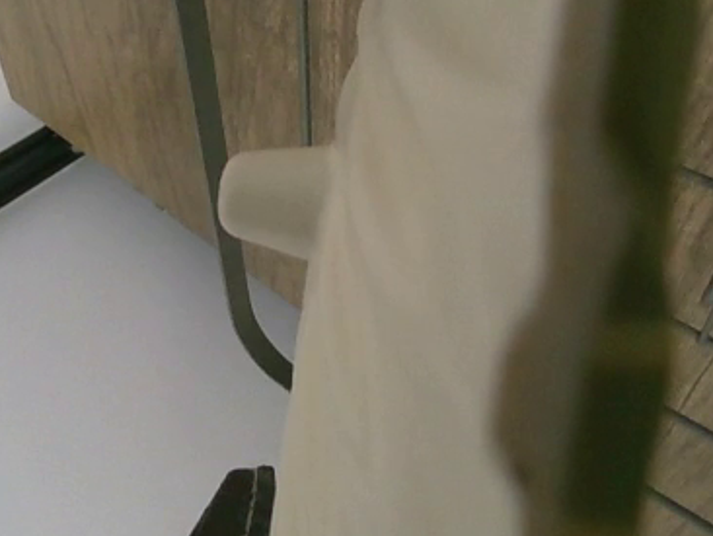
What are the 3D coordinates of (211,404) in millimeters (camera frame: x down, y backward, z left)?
(93, -521, 100)

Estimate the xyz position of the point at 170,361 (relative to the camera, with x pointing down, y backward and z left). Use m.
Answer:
(0.066, -0.539, 0.133)

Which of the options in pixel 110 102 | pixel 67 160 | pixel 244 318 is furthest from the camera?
pixel 67 160

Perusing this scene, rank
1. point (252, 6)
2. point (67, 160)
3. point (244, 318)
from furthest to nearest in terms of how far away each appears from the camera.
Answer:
point (67, 160), point (252, 6), point (244, 318)

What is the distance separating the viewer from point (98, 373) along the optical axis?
0.528 meters

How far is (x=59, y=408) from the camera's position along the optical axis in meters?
0.509

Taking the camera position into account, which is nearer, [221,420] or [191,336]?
[221,420]

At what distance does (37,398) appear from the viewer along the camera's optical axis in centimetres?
51.3

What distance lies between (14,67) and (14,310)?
0.619 feet

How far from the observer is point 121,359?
0.537 m

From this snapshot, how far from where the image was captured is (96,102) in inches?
20.02

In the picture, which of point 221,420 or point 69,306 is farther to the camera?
point 69,306

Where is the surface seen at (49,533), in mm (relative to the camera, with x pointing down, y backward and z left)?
(162, -459, 188)

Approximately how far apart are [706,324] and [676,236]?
1.49 inches

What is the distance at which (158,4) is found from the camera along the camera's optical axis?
1.292 feet

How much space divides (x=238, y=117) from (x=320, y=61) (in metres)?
0.085

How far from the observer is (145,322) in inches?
21.92

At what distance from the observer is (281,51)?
1.163 ft

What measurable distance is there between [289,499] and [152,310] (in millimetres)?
505

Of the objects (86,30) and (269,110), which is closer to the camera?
(269,110)

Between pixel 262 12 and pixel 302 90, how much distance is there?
0.133 feet

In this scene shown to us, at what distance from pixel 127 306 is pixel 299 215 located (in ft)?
1.606

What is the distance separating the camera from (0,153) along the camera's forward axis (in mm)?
624
